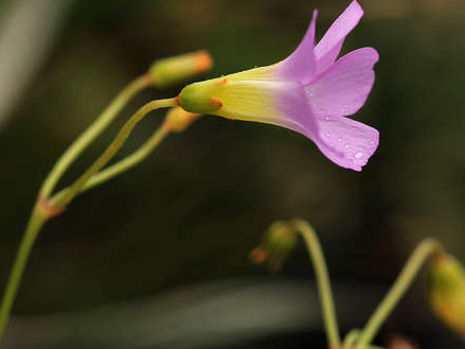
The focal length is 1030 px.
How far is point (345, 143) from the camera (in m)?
0.089
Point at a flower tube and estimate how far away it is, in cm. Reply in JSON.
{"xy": [303, 92], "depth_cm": 8.1}
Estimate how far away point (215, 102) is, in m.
0.086
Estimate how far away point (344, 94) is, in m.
0.088
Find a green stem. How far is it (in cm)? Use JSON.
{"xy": [321, 281], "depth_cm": 10.5}
